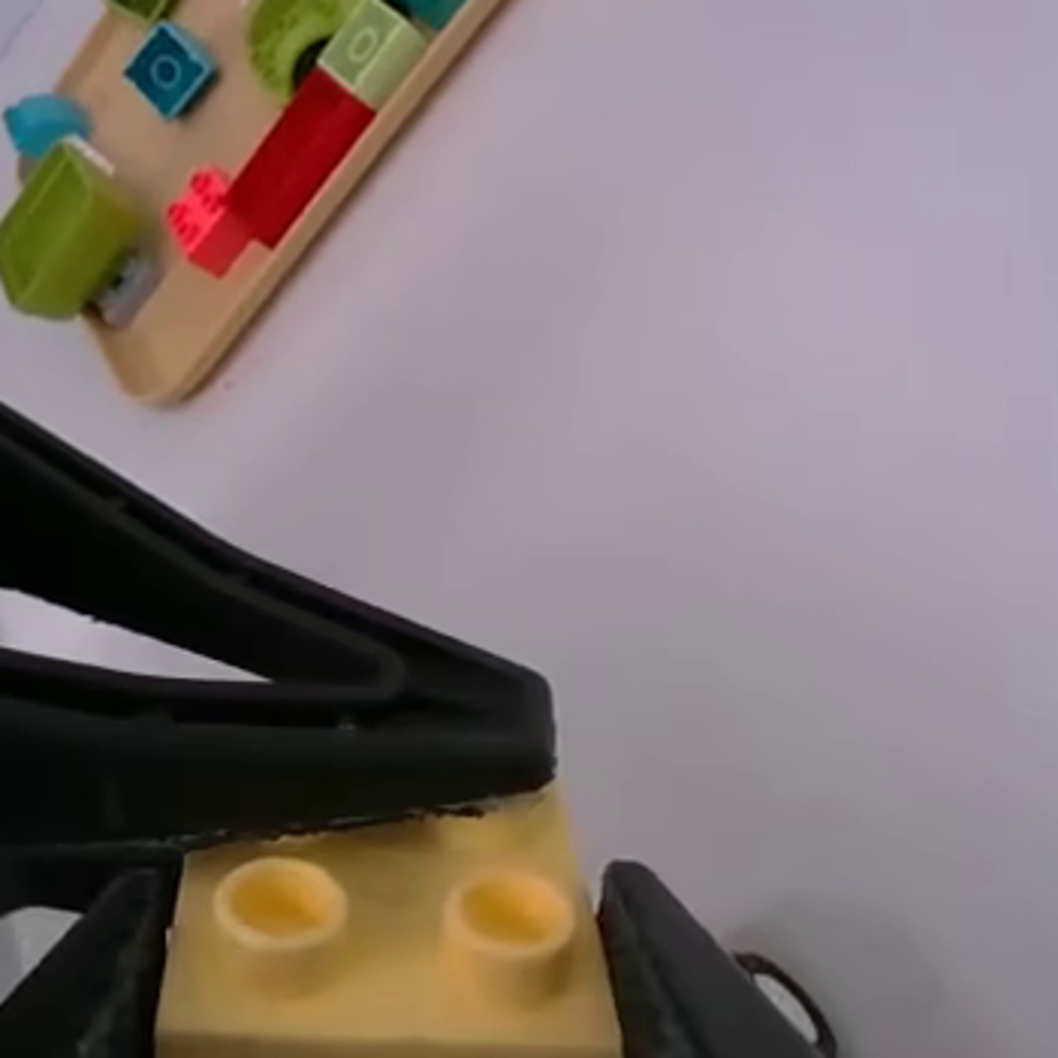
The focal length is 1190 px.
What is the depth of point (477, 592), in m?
0.349
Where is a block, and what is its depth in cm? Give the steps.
Location: (387, 1020)
Edges: (161, 1003), (610, 1003)
Size in pixels = 610 − 161 = 449 px
Actual size ≈ 3.0 cm
Depth = focal length × actual size ÷ size in pixels = 1190 × 3.0 ÷ 449 = 8.0 cm
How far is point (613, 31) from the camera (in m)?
0.385
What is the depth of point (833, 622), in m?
0.276
